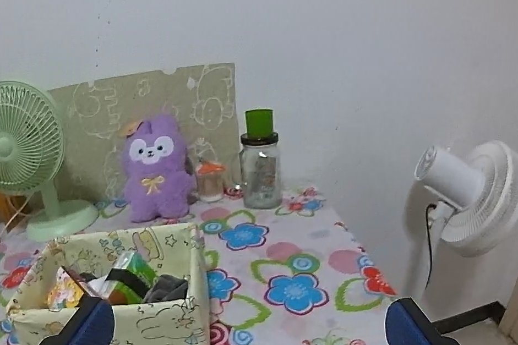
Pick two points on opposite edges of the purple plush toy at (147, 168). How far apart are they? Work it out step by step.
Physical size: about 12.6 cm
Edges: (124, 171), (186, 165)
Apparent size = sqrt((186 - 124)^2 + (171 - 165)^2) = 62 px
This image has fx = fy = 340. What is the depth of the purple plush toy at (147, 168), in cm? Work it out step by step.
Distance = focal length * physical size / apparent size = 340 * 12.6 / 62 = 69.1 cm
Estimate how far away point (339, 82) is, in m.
0.720
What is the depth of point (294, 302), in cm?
40.4
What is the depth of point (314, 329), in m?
0.358
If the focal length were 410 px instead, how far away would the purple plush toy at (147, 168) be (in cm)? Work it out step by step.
Distance = focal length * physical size / apparent size = 410 * 12.6 / 62 = 83.3 cm
